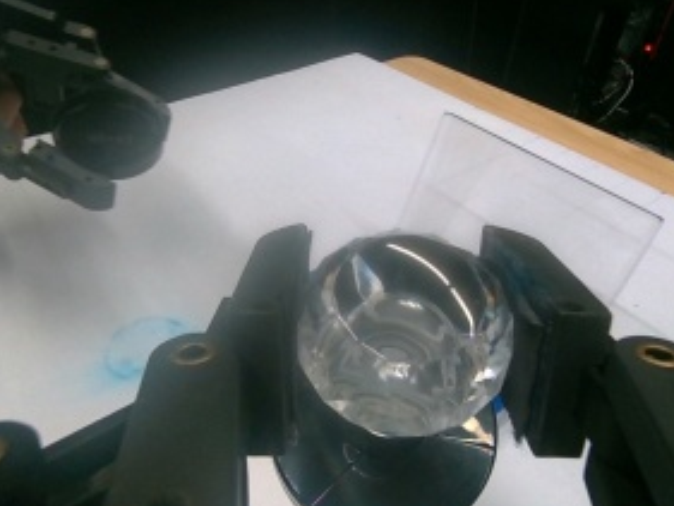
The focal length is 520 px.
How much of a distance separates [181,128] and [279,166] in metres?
0.12

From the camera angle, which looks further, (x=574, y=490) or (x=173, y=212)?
(x=173, y=212)

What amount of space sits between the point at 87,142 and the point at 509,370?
248 mm

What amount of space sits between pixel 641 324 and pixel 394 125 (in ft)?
0.95

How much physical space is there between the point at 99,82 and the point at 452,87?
1.419 ft

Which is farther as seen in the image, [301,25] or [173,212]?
[301,25]

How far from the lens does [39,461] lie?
0.193 ft

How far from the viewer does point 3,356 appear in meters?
0.29

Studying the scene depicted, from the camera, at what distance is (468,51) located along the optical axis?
1.51 meters

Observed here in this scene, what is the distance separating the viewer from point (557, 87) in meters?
1.52

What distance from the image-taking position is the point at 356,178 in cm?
43.1

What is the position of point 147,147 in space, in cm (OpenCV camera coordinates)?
(-9.8, -5.5, 27.2)

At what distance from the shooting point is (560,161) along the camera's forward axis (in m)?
0.45

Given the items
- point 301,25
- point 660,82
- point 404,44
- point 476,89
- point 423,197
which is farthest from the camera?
point 660,82

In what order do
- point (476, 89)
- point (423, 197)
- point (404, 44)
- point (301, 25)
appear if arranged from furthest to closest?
point (404, 44)
point (301, 25)
point (476, 89)
point (423, 197)

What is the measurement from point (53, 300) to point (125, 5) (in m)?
0.90

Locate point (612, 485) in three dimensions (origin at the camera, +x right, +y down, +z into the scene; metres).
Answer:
(0.036, 0.031, 0.067)

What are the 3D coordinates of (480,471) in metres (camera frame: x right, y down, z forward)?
(0.026, 0.040, 0.094)

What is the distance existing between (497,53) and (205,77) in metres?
0.82

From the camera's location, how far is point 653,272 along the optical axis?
0.34 meters

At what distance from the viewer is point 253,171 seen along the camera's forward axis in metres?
0.44

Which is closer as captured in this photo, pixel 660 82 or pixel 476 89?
pixel 476 89

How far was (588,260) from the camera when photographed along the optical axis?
0.859 feet
